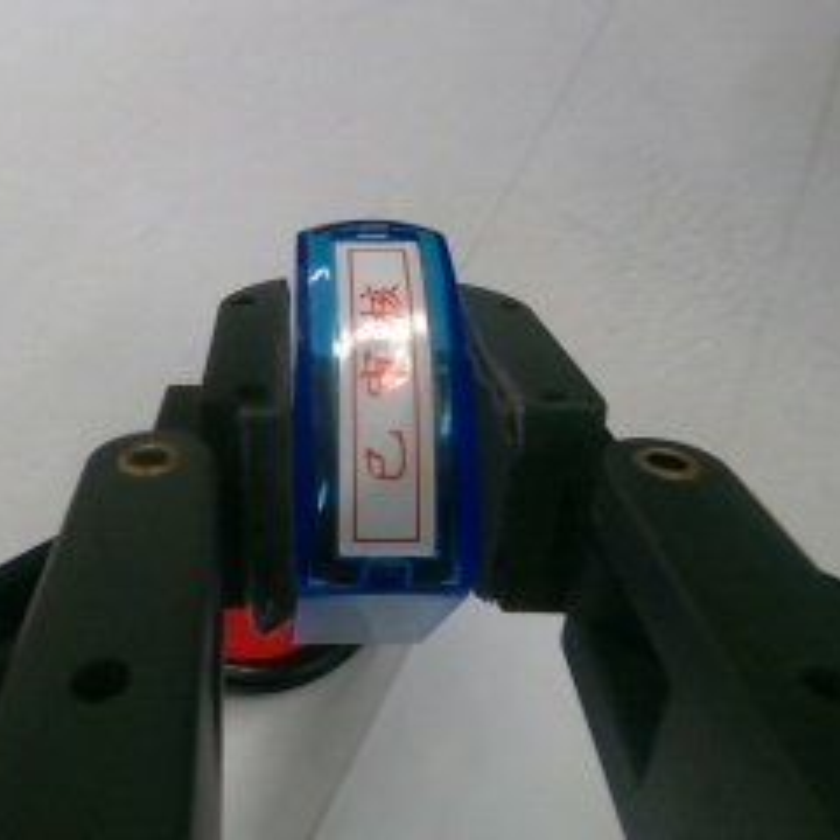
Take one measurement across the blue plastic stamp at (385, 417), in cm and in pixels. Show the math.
True size: about 6.1 cm
Opposite edges: (385, 222), (385, 642)
Apparent size = 642 - 222 = 420 px
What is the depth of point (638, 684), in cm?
7.4
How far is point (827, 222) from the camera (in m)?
0.265
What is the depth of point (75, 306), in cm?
21.2
